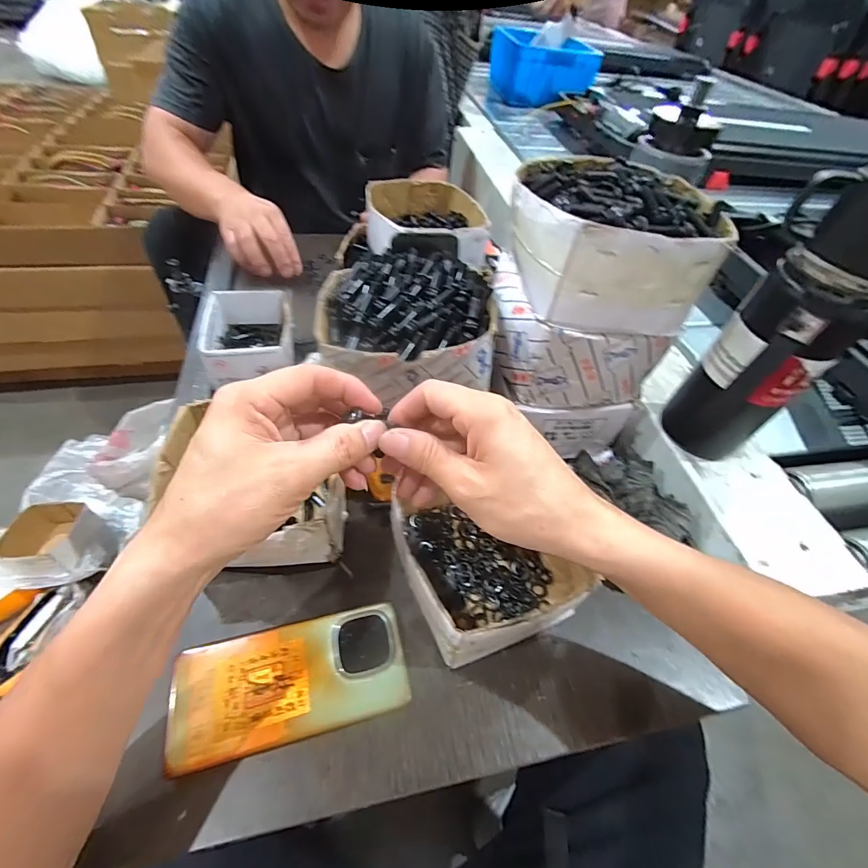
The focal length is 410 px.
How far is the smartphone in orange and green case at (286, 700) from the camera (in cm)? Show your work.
Endpoints: (166, 719), (405, 659)
Actual size ≈ 18.1 cm
Apparent size = √((405 − 166)² + (719 − 659)²) = 246 px
Depth = focal length × actual size ÷ apparent size = 410 × 18.1 ÷ 246 = 30.2 cm
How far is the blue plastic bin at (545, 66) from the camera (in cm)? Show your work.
Endpoints: (489, 61), (602, 61)
Actual size ≈ 34.4 cm
Apparent size = 602 − 489 = 113 px
Depth = focal length × actual size ÷ apparent size = 410 × 34.4 ÷ 113 = 124.8 cm
